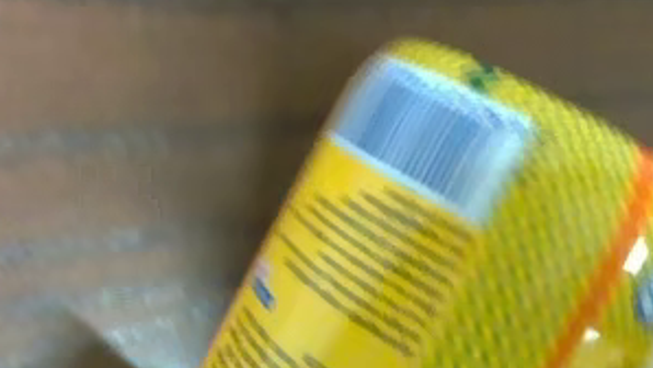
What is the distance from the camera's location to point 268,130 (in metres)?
0.13

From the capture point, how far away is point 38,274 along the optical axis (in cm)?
13.7

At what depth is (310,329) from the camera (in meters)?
0.08

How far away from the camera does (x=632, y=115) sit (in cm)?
12.8

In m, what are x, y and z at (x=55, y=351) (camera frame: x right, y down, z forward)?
(-0.048, 0.030, 0.138)

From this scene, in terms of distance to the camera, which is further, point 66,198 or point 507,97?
point 66,198

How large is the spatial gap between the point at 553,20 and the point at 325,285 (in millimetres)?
75

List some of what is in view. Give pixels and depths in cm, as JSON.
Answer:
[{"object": "plump yellow packet", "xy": [454, 301], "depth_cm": 7.6}]

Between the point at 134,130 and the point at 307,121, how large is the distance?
0.03 metres

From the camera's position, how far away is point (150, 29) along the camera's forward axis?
132 mm

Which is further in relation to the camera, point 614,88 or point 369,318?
point 614,88

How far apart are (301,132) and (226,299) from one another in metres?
0.03

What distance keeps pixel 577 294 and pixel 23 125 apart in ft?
0.34

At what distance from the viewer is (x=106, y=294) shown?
0.449ft

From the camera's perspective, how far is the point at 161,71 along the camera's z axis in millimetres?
132

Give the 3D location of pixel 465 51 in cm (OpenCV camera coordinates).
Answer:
(2.6, -2.4, 12.9)

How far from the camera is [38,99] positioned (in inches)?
5.28

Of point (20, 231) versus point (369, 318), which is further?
point (20, 231)
